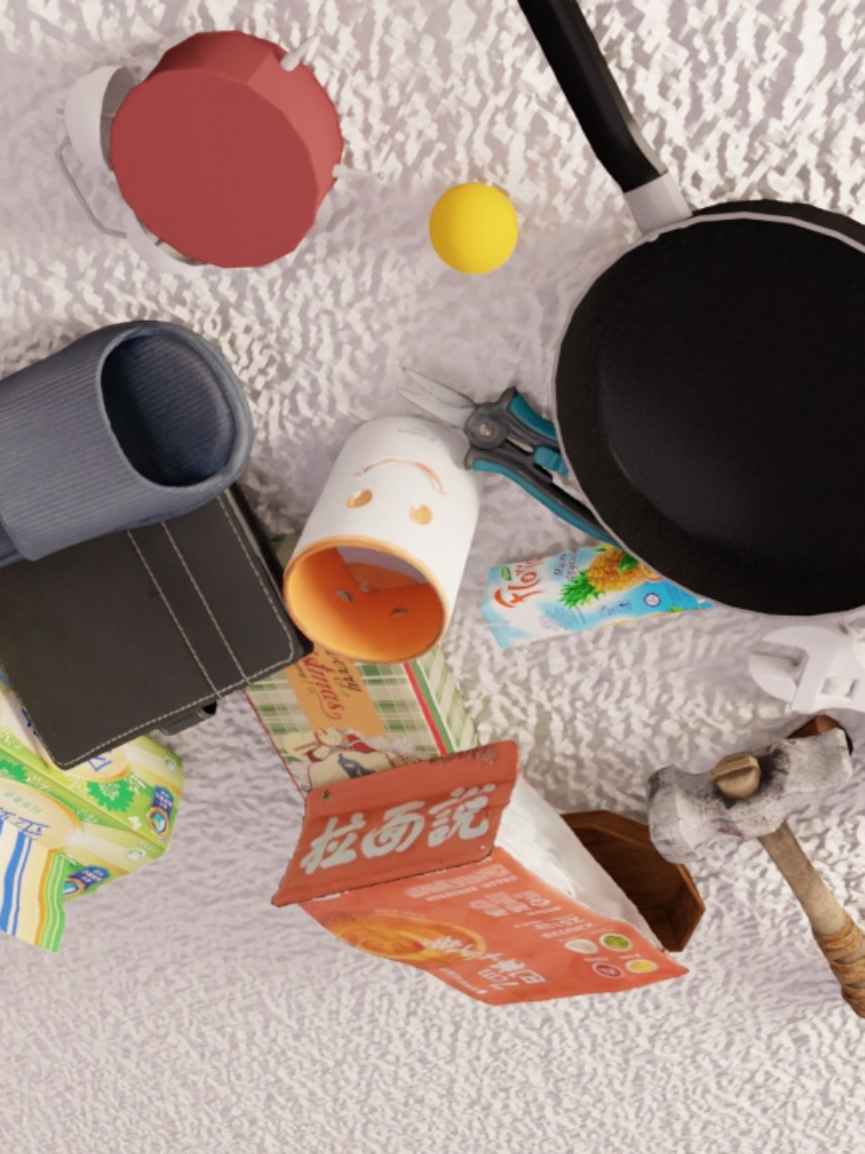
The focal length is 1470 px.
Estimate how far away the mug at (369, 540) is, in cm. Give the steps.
Edge pixels: (426, 419), (346, 658)
Physical span ≈ 12.8 cm
Span in the image = sqrt((426 - 346)^2 + (658 - 419)^2) = 252 px
Depth = focal length * physical span / span in the image = 1470 * 12.8 / 252 = 74.7 cm
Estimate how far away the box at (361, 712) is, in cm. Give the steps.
Edge pixels: (266, 734), (457, 682)
Physical span ≈ 11.7 cm
Span in the image = sqrt((457 - 266)^2 + (734 - 682)^2) = 198 px
Depth = focal length * physical span / span in the image = 1470 * 11.7 / 198 = 86.9 cm
